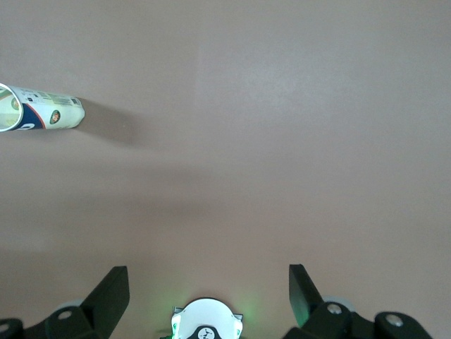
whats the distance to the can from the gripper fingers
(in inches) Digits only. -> 17.6
